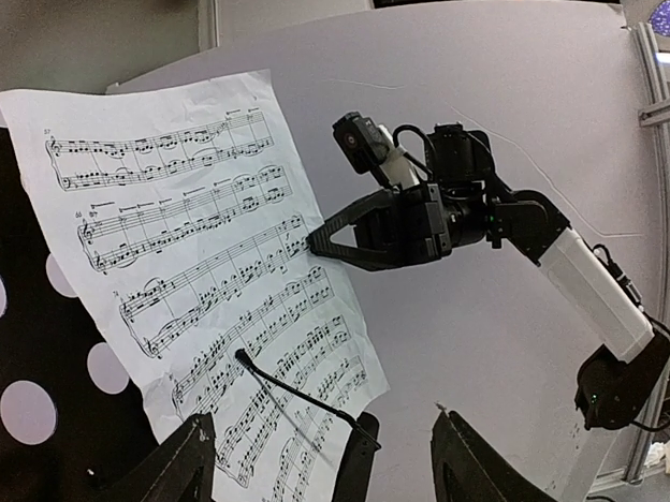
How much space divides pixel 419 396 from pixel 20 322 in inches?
23.97

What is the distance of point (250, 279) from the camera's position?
217 mm

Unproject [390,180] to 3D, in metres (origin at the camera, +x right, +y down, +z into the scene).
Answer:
(0.050, -0.063, 0.323)

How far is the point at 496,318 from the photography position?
55.5cm

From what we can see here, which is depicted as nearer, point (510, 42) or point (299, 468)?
point (299, 468)

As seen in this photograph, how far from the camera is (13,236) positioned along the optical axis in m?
0.101

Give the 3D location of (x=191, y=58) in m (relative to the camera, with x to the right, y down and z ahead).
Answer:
(-0.265, -0.358, 0.581)

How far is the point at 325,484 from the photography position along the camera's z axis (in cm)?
20.6

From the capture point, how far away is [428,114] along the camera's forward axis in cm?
52.2

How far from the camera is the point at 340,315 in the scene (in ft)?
0.931

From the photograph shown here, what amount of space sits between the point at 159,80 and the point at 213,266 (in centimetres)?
59.1

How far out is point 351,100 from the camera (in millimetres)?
540

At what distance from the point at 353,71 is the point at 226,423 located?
20.84 inches

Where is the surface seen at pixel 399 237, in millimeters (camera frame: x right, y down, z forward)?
(54, -11, 300)

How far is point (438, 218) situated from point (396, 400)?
0.431 metres

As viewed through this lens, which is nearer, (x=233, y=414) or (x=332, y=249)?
(x=233, y=414)

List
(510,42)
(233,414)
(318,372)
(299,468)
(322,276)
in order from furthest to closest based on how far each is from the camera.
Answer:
(510,42) → (322,276) → (318,372) → (299,468) → (233,414)

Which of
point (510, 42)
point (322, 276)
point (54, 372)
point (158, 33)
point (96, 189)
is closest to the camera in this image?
point (54, 372)

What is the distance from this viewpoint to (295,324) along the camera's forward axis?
0.241 metres

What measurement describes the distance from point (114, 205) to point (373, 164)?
0.743ft

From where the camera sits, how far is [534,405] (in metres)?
0.557

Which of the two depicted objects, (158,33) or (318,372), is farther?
(158,33)

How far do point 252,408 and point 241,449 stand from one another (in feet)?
0.086
